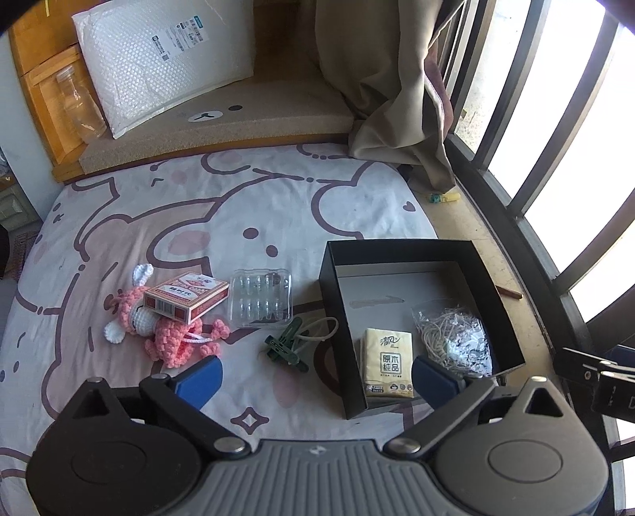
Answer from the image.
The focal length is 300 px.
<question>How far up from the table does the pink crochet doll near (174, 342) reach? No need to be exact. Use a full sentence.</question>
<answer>In this pose, the height of the pink crochet doll near (174, 342) is 2 inches.</answer>
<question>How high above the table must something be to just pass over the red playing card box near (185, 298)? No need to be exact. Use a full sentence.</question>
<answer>Measured up from the table, the highest point of the red playing card box near (185, 298) is at 3 inches.</answer>
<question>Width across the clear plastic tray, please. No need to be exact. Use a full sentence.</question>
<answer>The span of the clear plastic tray from edge to edge is 3 inches.</answer>
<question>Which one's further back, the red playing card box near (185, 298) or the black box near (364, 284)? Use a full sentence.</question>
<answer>Between the red playing card box near (185, 298) and the black box near (364, 284), the greater distance from the camera belongs to the black box.</answer>
